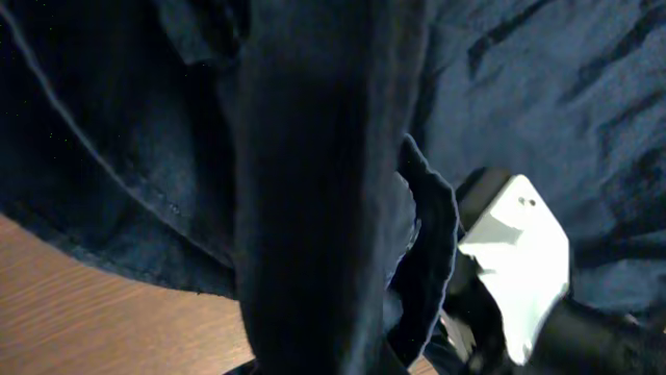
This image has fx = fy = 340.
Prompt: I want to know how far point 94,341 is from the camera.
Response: 311 millimetres.

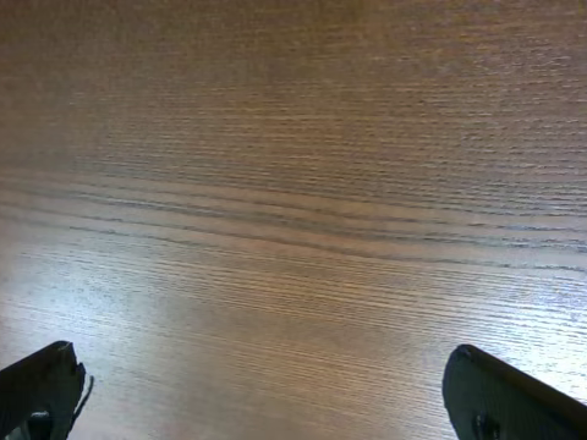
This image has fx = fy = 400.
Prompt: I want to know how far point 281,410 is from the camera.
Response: 251 millimetres.

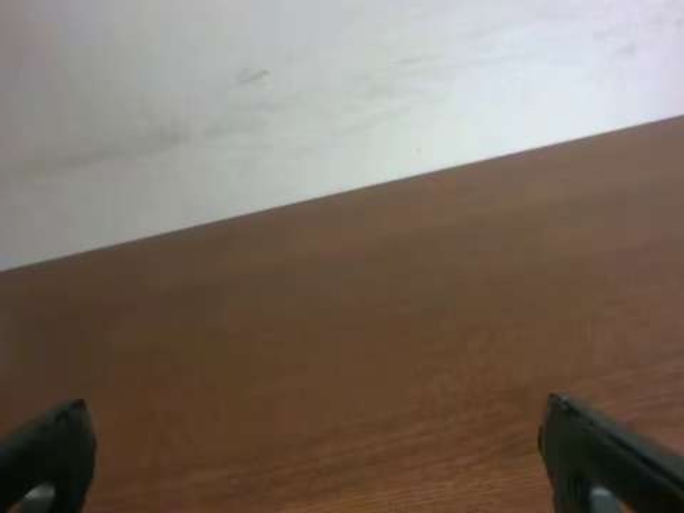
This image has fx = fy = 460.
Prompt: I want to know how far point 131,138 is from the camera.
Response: 571 millimetres.

